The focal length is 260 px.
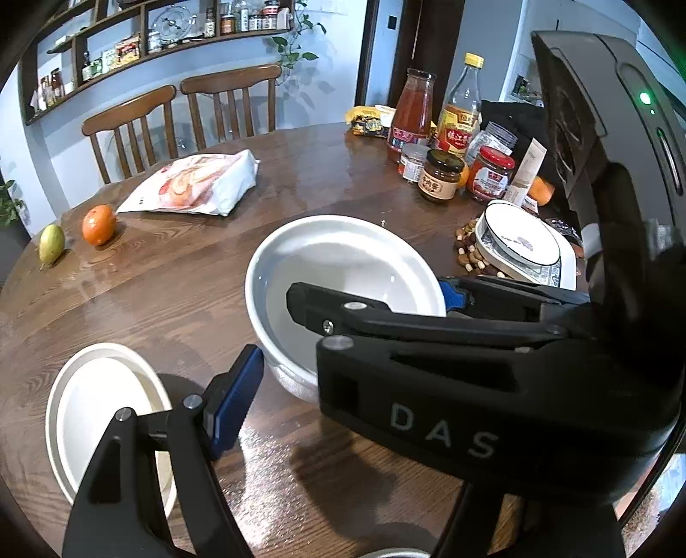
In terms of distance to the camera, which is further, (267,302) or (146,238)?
(146,238)

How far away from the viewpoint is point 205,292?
23.3 cm

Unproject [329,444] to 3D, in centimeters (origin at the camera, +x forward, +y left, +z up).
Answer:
(16.1, 1.1, -11.6)

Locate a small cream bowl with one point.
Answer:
(99, 421)

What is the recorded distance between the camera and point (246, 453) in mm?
148

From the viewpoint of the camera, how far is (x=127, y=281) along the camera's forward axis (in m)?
0.228

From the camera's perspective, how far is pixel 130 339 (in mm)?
187

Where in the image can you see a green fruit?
(52, 244)

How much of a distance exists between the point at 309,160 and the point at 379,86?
3166mm

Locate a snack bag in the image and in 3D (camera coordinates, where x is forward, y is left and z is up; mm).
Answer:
(197,185), at (262, 173, 112)

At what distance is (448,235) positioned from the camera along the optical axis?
32.3 cm

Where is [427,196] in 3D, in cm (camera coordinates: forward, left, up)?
(36.0, -12.2, 12.3)

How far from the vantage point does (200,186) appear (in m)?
0.261

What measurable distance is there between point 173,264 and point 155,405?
0.184m

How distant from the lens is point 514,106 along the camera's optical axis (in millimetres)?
546

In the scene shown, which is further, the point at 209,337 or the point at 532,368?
the point at 209,337

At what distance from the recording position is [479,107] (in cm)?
33.7

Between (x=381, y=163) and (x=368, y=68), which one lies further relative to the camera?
(x=368, y=68)

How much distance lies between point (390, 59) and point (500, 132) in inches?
124.16

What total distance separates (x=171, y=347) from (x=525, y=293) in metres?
0.258
